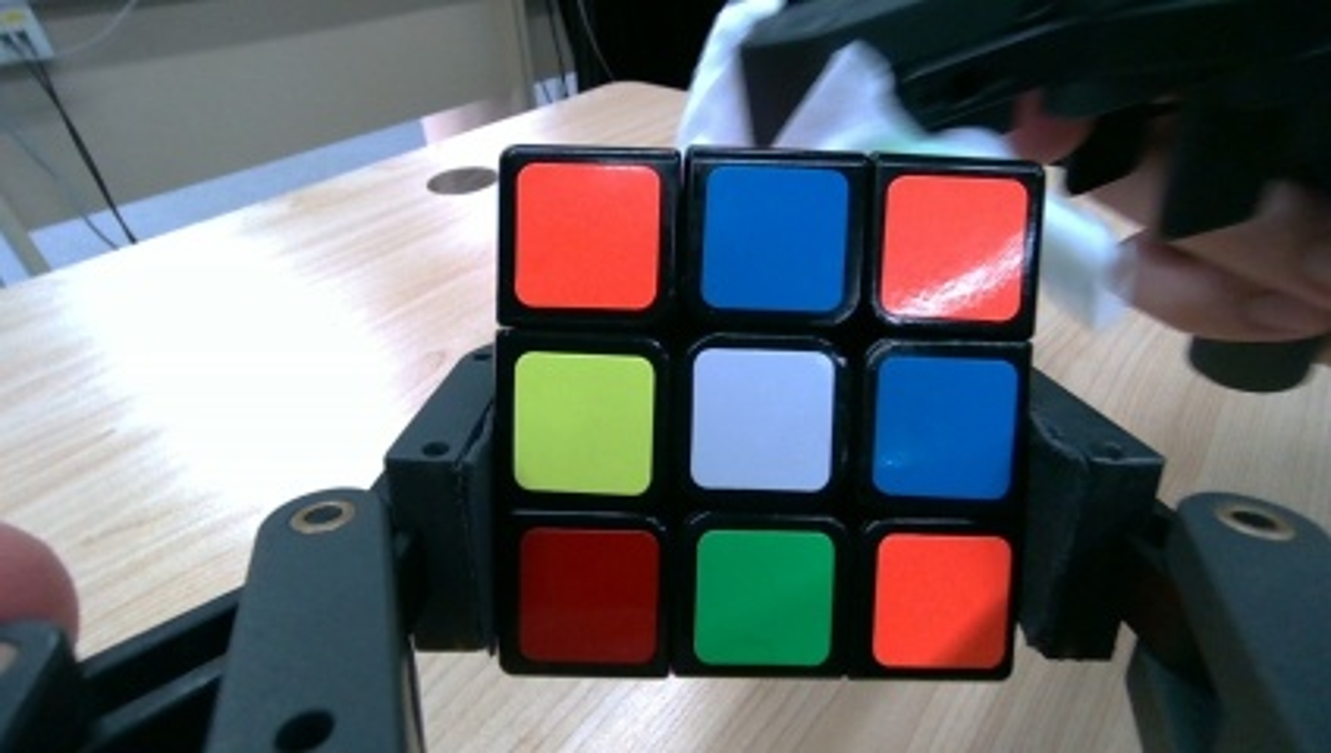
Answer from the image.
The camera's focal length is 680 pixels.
To grasp the puzzle cube at pixel (764,412), what opening width is needed? Roughly 6.0 cm.
